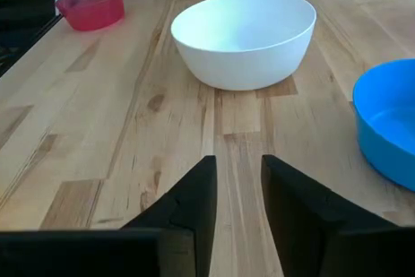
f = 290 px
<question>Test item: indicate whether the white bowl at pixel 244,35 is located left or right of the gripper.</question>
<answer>right</answer>
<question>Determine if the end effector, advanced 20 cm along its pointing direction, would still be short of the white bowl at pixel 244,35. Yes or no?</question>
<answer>yes</answer>
